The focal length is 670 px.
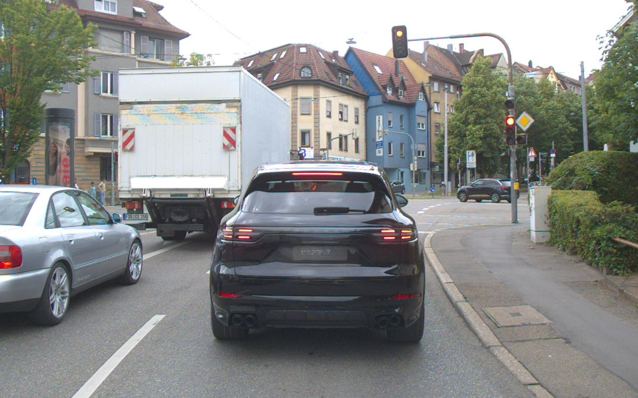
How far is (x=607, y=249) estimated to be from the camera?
8911 mm

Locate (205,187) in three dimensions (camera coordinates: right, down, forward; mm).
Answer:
(-2209, -212, 13042)

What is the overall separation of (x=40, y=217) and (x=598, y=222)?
7193 mm

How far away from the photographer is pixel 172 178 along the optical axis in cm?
1325

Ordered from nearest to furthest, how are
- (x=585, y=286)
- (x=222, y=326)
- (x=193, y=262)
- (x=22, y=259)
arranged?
(x=222, y=326) → (x=22, y=259) → (x=585, y=286) → (x=193, y=262)

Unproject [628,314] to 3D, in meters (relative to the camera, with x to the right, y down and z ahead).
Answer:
(3.15, 1.12, 6.88)

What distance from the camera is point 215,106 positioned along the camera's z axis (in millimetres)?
13103

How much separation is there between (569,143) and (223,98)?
229ft

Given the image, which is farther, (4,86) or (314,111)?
(314,111)

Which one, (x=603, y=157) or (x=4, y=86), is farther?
(x=4, y=86)

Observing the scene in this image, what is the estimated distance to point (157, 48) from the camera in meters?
60.1

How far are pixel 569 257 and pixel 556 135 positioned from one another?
62.0 metres

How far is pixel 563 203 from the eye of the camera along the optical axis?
10998 mm

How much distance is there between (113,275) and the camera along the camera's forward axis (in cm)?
847

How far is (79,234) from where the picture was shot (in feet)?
24.3

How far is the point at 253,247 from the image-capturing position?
5658 millimetres

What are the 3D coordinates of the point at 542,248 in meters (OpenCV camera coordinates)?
(4.06, 0.85, 12.21)

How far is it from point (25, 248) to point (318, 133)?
6313 centimetres

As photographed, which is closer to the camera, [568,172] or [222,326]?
[222,326]

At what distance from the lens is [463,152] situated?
2532 inches

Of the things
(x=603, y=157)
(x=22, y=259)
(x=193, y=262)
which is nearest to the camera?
(x=22, y=259)

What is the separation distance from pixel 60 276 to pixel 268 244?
2.52 m

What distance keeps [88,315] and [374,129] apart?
237 ft
